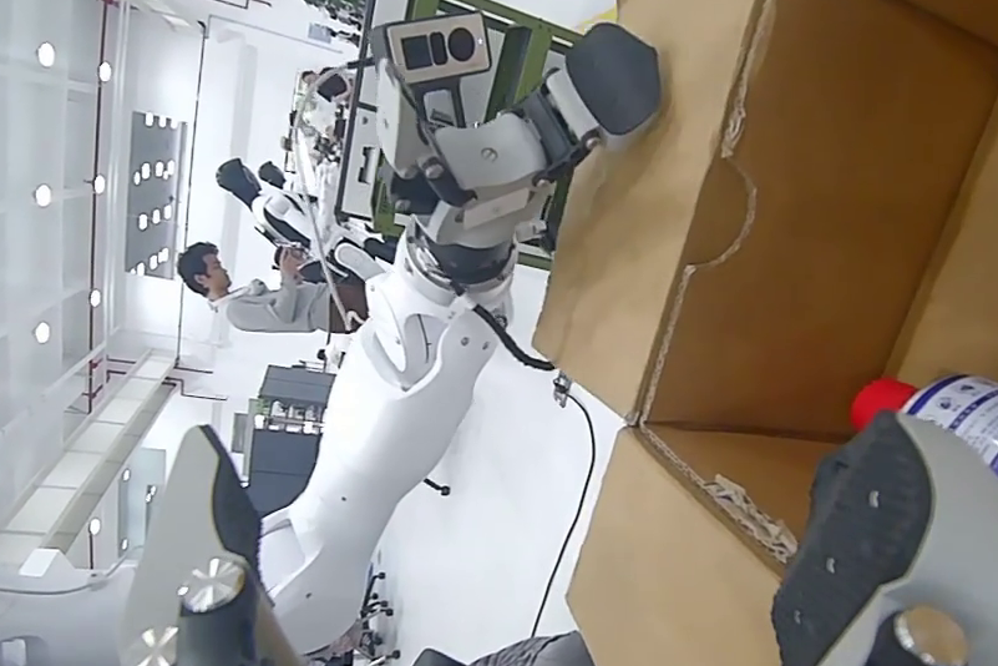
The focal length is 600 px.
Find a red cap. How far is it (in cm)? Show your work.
Location: (883, 388)
Opposite edges: (849, 415), (907, 383)
Size in pixels = sqrt((907 - 849)^2 + (415 - 383)^2) = 66 px
Physical size: about 3.2 cm
Distance from the camera = focal length * physical size / size in pixels = 600 * 3.2 / 66 = 29.1 cm
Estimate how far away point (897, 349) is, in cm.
33.7
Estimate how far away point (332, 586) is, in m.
0.511
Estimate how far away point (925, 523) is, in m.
0.071
